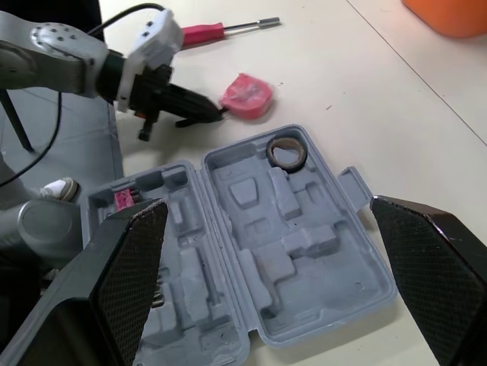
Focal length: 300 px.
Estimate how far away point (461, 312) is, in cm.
6.2
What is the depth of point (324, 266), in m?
0.27
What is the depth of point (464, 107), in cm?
37.2
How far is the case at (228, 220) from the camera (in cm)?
28.6
